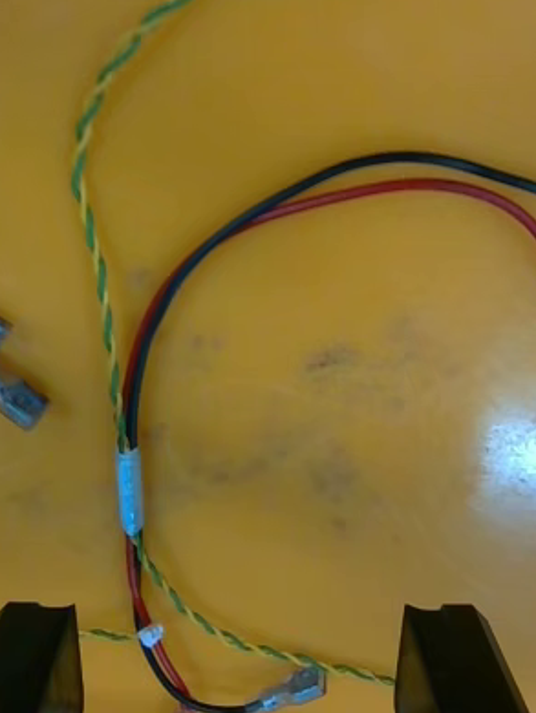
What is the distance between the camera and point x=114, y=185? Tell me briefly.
The range from the camera to point x=114, y=185 is 11.8 cm.

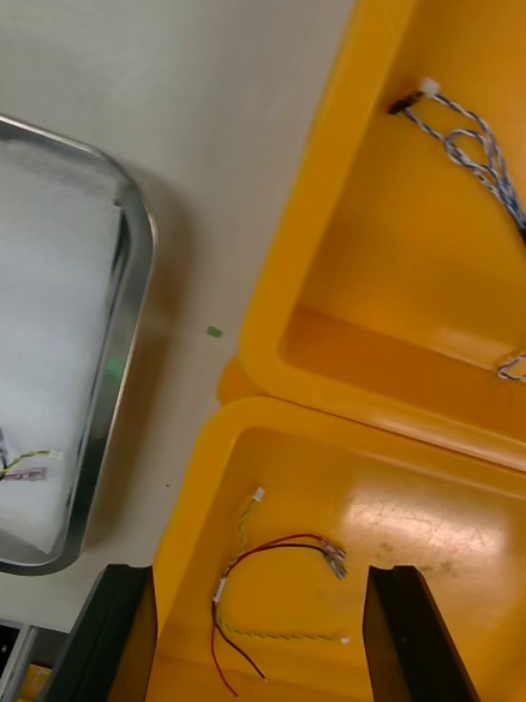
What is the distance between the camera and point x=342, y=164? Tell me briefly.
The range from the camera to point x=342, y=164 is 15.5 cm.

